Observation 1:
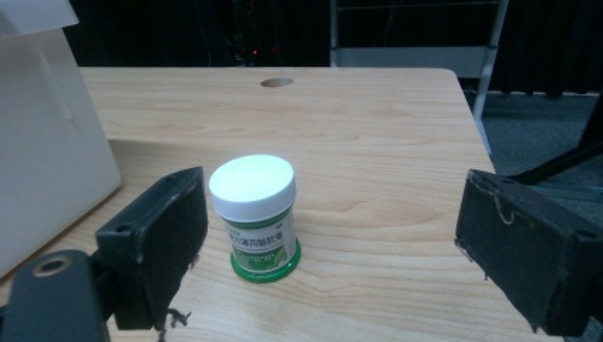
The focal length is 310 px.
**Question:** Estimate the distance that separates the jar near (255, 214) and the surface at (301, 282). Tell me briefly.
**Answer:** Approximately 4.9 centimeters.

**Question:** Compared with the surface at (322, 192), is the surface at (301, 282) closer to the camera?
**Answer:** Yes.

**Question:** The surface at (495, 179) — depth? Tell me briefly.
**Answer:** Approximately 8.3 centimeters.

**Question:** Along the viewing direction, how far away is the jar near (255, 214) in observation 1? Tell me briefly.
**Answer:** Its depth is about 13.6 centimeters.

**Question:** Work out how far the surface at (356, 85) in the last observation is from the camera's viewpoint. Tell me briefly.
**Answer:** 42.2 centimeters.

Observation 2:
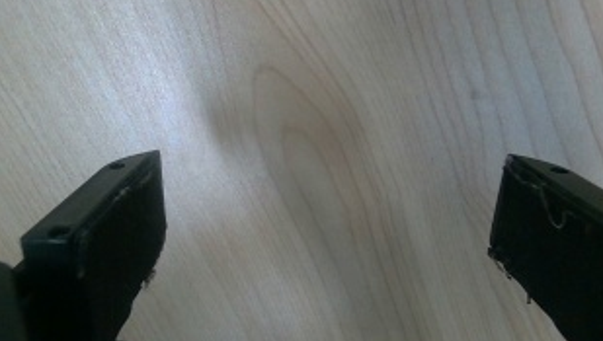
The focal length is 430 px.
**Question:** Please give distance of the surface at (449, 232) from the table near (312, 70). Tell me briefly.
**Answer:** 7.6 centimeters

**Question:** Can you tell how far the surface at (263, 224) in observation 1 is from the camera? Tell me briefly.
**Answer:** Depth: 14.1 centimeters.

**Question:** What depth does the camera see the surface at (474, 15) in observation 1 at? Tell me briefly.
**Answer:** The depth is 175.1 centimeters.

